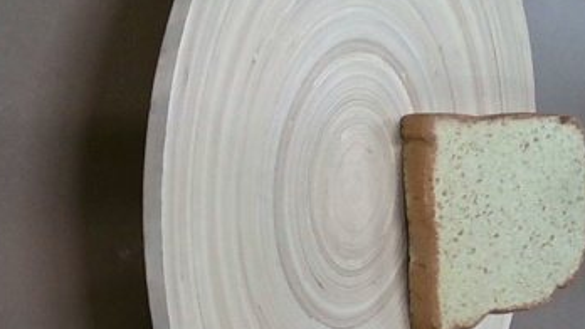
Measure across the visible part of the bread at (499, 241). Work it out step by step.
True size ≈ 10.5 cm
Edge pixels: (494, 115), (503, 312)
Apparent size = √((503 - 494)² + (312 - 115)²) = 197 px
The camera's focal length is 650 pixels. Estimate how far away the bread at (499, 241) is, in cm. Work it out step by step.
Depth = focal length × true size / apparent size = 650 × 10.5 / 197 = 34.6 cm
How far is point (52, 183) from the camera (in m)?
0.193
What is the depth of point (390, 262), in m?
0.329
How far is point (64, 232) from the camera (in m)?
0.197
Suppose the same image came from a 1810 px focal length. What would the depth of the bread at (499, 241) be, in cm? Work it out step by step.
Depth = focal length × true size / apparent size = 1810 × 10.5 / 197 = 96.5 cm
